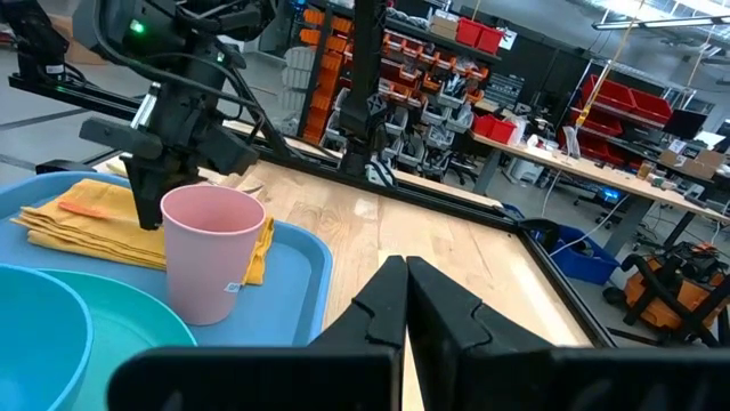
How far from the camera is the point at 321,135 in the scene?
256.3 centimetres

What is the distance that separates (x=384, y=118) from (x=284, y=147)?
0.20m

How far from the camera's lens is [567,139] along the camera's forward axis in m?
2.75

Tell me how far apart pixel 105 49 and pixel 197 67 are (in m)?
0.07

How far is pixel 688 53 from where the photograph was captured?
13.273 ft

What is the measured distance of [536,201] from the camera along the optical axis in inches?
140.82

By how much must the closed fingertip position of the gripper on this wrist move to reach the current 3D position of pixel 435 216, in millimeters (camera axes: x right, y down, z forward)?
(123, -4, 612)

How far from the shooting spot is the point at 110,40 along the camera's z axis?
0.30m

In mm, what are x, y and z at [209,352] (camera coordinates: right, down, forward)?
(-15, 14, 35)

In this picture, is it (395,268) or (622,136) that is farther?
(622,136)

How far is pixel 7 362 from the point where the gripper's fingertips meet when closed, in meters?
0.27

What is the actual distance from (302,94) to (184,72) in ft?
7.73

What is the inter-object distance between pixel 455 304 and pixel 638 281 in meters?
2.96

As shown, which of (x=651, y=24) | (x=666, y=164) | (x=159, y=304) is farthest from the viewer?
(x=651, y=24)

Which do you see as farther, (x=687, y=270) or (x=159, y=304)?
(x=687, y=270)

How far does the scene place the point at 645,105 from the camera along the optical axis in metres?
3.61

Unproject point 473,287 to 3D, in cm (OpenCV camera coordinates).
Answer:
(15.4, 11.3, 53.0)

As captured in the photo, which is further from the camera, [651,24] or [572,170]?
[651,24]

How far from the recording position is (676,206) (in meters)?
2.50

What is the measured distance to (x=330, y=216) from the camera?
0.59 metres

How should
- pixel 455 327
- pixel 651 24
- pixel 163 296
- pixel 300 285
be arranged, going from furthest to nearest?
pixel 651 24, pixel 300 285, pixel 163 296, pixel 455 327

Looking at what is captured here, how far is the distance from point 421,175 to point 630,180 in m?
1.55

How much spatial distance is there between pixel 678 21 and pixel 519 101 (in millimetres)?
1911

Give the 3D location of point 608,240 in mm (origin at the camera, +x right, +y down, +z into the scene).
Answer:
(1990, 259, 3011)

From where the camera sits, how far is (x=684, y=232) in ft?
11.83

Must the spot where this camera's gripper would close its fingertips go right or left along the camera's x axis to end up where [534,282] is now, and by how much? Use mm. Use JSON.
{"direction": "right", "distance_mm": 262}

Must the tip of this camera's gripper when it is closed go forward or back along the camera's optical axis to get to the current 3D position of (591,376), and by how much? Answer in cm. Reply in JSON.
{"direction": "back", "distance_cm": 7.5}
